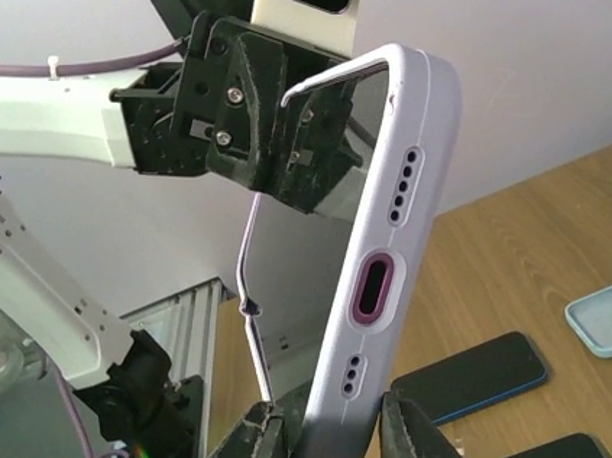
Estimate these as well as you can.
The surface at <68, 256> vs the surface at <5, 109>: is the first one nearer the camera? nope
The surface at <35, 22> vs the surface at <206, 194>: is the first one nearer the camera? yep
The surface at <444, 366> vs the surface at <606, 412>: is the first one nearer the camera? nope
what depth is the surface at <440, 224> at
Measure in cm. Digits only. 78.9
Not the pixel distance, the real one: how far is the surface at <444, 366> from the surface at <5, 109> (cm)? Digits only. 44.6
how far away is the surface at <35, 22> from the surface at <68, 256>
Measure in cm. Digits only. 34.1
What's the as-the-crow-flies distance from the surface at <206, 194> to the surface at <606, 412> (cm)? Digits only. 58.6
